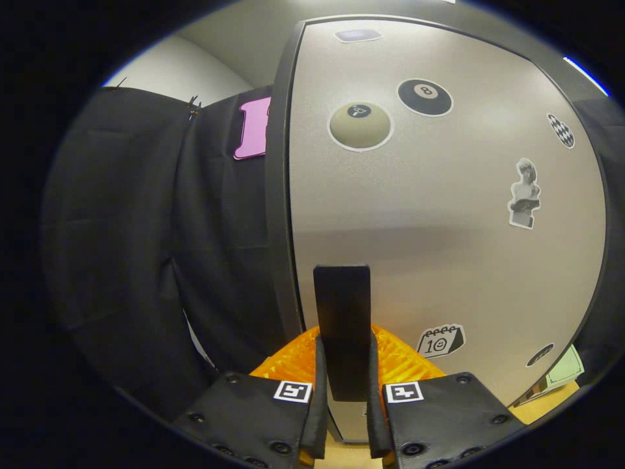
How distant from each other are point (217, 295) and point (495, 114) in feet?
3.465

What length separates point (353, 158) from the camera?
0.431 ft

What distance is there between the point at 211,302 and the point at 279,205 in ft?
3.052

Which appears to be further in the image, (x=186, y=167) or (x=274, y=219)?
(x=186, y=167)

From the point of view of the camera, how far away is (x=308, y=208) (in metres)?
0.142

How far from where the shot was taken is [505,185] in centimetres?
10.3

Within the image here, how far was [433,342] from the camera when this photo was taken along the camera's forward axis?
131 millimetres

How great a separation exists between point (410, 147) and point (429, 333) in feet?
0.537

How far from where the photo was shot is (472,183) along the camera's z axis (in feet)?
0.366

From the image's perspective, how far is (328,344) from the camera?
0.345 ft

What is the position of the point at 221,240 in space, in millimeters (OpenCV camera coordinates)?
(-405, 25, 855)

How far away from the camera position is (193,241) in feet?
2.829

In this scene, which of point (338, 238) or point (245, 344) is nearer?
point (338, 238)

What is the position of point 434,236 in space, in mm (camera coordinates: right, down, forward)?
(83, 1, 125)

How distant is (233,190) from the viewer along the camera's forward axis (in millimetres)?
860

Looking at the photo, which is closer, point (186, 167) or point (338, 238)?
point (338, 238)

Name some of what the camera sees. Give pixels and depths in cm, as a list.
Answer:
- upright dark handle (342, 326): 10.3 cm

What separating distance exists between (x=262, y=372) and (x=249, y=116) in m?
1.060
